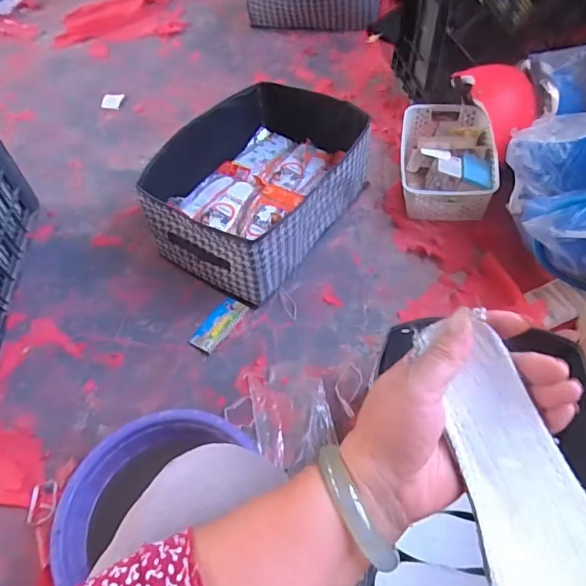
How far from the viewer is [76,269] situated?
43.22 inches

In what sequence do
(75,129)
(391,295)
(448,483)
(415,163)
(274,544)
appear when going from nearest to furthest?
(274,544)
(448,483)
(391,295)
(415,163)
(75,129)

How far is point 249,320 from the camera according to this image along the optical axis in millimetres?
994

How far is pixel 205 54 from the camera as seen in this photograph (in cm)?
157.3

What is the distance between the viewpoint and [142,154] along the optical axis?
4.183ft

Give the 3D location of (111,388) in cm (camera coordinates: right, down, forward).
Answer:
(-32.9, 17.3, 92.2)

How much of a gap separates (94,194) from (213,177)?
1.042 ft

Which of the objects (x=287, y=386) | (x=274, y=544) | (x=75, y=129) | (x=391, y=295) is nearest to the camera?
(x=274, y=544)

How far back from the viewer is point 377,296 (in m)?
1.01

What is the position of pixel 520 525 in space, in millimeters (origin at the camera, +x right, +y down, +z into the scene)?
(124, 126, 276)

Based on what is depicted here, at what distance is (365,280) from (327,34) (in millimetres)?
1003

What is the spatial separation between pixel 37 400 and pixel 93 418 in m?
0.12

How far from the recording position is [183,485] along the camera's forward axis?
13.93 inches

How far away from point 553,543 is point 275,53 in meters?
1.57

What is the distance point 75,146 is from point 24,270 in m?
0.41

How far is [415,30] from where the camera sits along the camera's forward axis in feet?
4.06

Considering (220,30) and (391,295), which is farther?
(220,30)

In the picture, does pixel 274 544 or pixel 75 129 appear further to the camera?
pixel 75 129

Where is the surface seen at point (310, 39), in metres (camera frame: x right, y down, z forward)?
(0.057, -0.808, 1.618)

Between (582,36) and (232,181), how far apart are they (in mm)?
938

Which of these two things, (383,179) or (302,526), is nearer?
(302,526)

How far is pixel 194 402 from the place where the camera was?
2.925 ft

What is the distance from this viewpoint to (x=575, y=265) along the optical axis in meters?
0.89
